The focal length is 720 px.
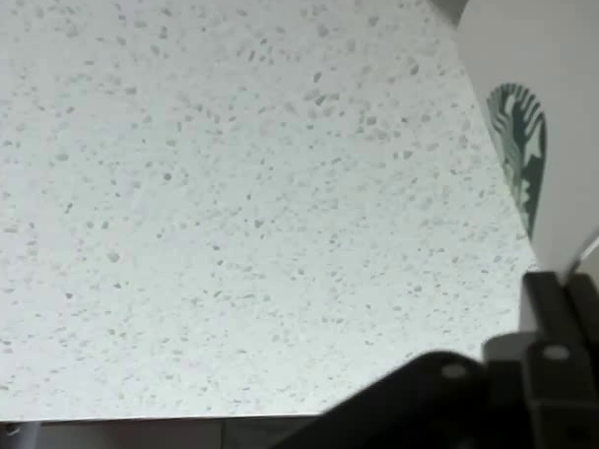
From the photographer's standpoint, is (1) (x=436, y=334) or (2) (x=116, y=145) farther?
(1) (x=436, y=334)

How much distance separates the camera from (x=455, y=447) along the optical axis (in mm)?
118

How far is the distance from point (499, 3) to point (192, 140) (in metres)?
0.116

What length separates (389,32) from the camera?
23.2 cm

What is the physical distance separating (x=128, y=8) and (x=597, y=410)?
7.22 inches

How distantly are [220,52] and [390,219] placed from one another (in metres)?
0.094

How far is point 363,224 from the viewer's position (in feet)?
0.943

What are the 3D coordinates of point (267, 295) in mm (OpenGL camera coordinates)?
(-13, -31, -314)

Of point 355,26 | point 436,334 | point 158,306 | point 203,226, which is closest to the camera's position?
point 355,26

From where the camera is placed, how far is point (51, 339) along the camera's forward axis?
1.072 feet

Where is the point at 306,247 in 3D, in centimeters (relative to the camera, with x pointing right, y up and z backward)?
(0.4, -0.9, -29.5)

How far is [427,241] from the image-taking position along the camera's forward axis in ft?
0.969

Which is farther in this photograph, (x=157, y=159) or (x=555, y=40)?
(x=157, y=159)

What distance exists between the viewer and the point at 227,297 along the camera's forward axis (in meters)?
0.314

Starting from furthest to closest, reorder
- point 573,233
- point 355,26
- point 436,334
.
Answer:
point 436,334 > point 355,26 > point 573,233

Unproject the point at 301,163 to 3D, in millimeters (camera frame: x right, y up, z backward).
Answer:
(1, 22, -267)

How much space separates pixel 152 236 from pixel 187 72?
74mm

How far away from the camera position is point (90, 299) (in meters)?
0.312

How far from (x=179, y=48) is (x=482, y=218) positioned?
0.434 ft

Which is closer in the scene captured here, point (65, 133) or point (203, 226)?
point (65, 133)

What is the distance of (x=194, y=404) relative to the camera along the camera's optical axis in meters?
0.363

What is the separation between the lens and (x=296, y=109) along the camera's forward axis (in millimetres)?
251

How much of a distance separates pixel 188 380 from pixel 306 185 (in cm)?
12.8
